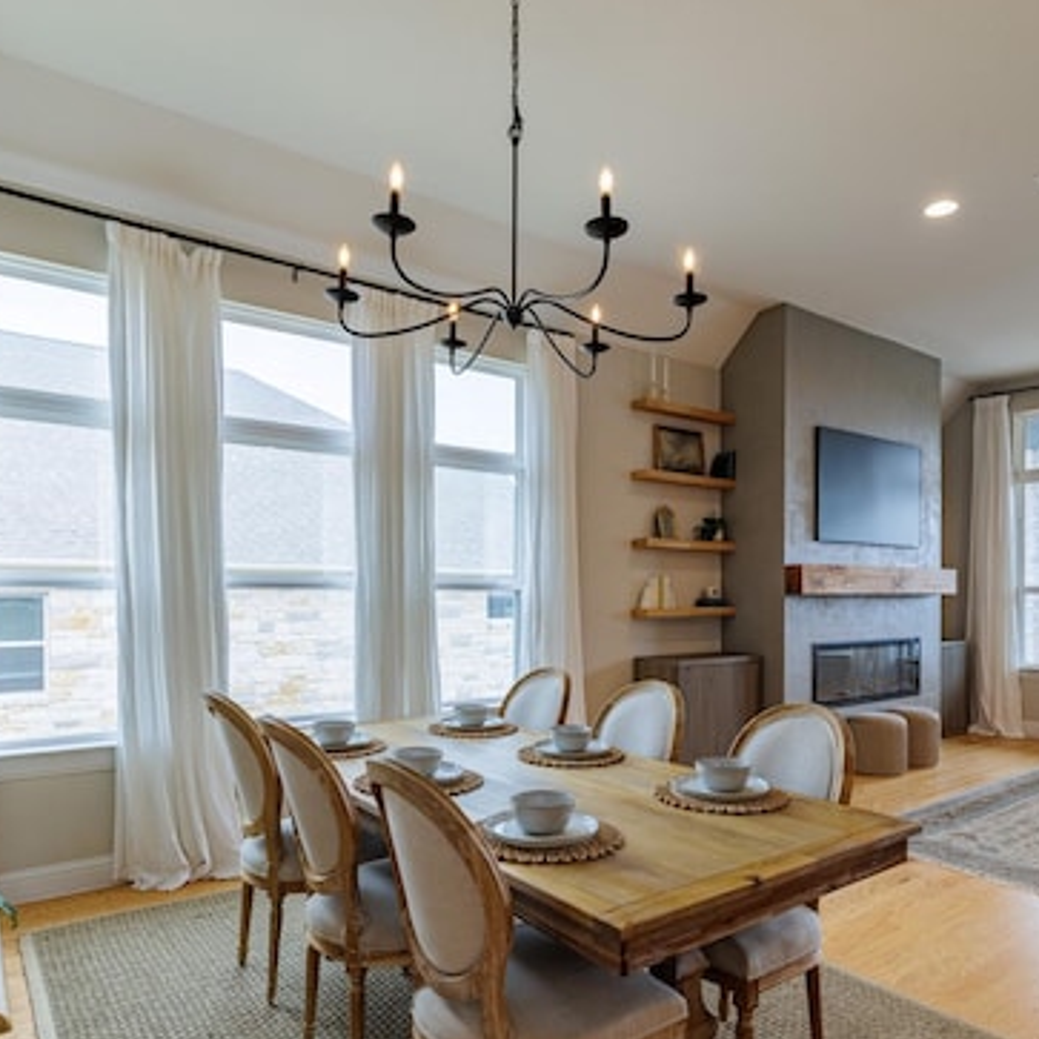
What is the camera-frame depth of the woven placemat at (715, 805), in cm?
190.1
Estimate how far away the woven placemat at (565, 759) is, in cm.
238.5
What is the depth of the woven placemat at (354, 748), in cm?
249.2
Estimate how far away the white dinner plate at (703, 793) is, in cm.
195.1
